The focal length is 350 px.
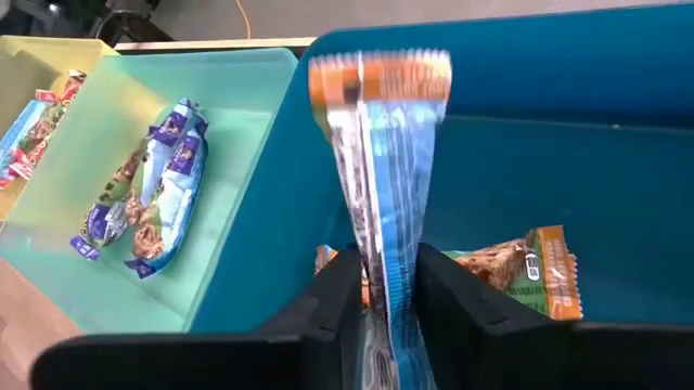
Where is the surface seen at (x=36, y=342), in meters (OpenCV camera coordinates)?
(-0.307, 0.145, 0.341)

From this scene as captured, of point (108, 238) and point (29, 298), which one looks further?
point (29, 298)

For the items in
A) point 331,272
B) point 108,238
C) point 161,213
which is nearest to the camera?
point 331,272

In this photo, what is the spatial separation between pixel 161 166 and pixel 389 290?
0.912ft

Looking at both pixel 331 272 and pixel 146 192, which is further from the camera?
pixel 146 192

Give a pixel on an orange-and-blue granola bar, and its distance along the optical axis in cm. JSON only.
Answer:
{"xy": [382, 163], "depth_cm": 8.4}

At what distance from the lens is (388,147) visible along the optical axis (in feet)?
0.276

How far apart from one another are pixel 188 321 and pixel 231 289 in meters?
0.023

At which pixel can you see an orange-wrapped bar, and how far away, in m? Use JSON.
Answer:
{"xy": [518, 265], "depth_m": 0.151}

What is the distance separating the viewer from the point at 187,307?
0.857 feet

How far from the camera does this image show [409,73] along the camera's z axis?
84mm

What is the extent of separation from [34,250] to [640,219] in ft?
1.361

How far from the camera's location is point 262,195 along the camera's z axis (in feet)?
0.598

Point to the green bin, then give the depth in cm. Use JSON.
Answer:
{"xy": [233, 173], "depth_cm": 29.0}

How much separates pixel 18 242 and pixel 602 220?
1.342 ft

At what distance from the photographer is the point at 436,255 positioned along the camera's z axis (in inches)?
3.72

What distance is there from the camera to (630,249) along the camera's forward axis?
150 mm

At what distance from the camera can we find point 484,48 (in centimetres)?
15.7

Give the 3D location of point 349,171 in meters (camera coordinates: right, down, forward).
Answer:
(-0.001, -0.005, 0.086)

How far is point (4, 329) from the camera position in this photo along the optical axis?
0.377 metres
